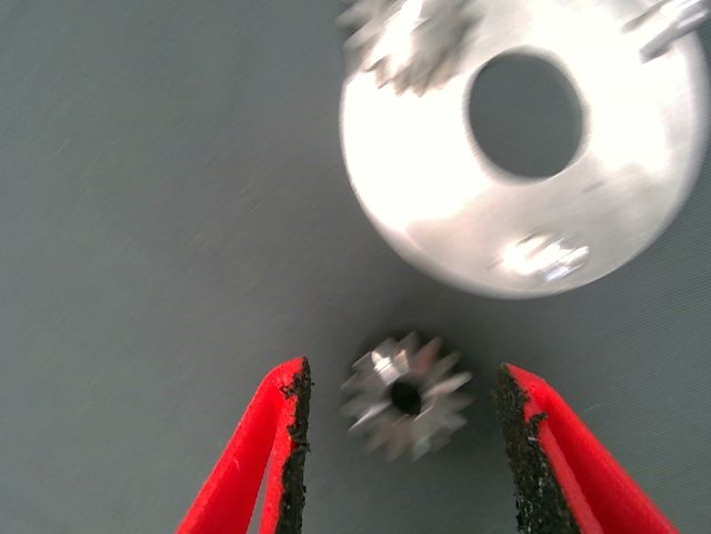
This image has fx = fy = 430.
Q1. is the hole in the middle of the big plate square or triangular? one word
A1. round

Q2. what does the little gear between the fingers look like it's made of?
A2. shiny metal

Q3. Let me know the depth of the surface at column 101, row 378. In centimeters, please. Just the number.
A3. 16.8

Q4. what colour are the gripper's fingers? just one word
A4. red

